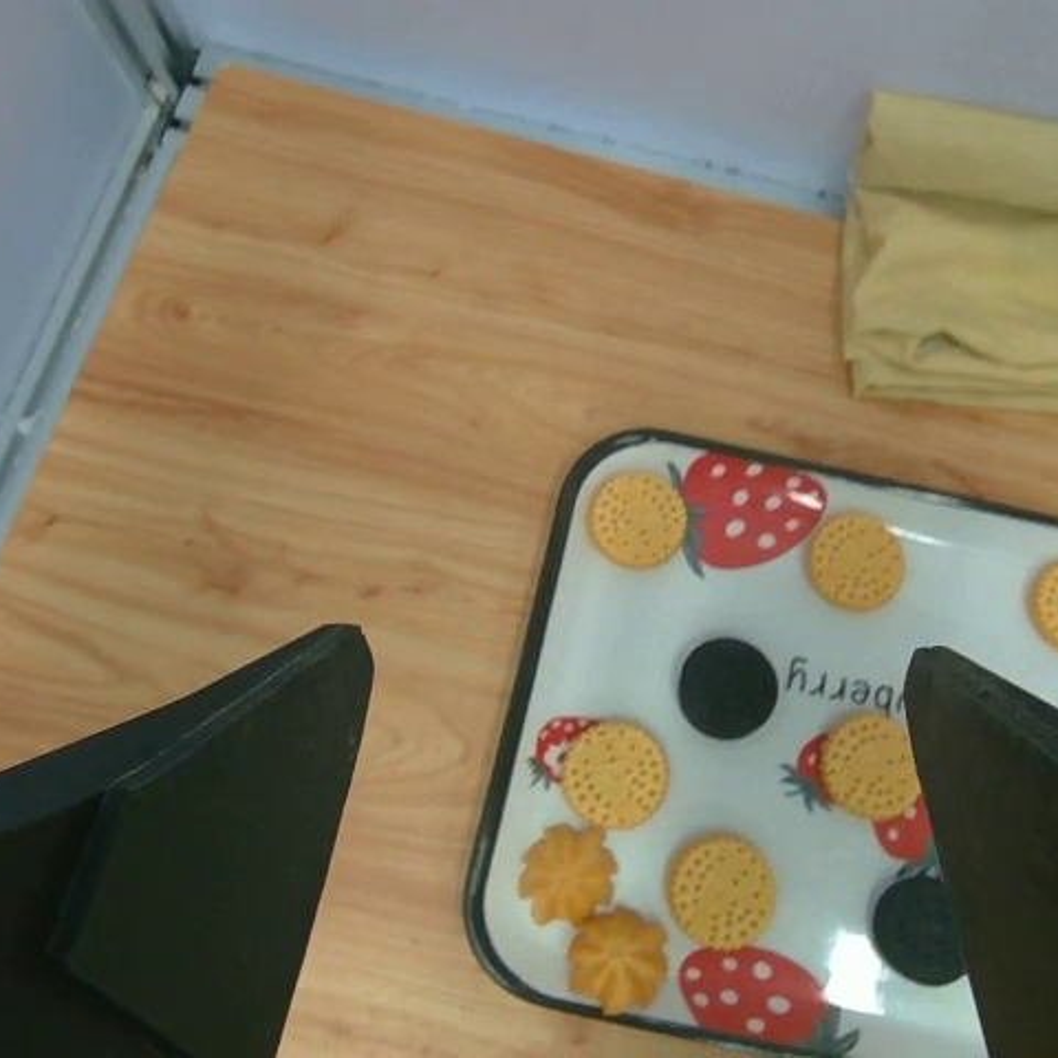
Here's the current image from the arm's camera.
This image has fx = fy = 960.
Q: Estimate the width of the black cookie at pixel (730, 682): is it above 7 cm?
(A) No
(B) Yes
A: (A)
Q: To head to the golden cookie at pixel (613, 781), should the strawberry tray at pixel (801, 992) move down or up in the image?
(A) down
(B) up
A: (B)
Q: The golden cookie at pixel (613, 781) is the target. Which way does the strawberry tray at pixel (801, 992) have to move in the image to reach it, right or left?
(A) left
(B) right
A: (A)
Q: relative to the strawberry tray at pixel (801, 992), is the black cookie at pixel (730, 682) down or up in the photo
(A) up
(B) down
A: (A)
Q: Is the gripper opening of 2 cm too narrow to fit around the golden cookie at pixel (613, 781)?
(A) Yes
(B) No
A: (A)
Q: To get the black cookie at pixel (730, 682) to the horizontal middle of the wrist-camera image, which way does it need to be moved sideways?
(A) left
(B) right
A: (A)
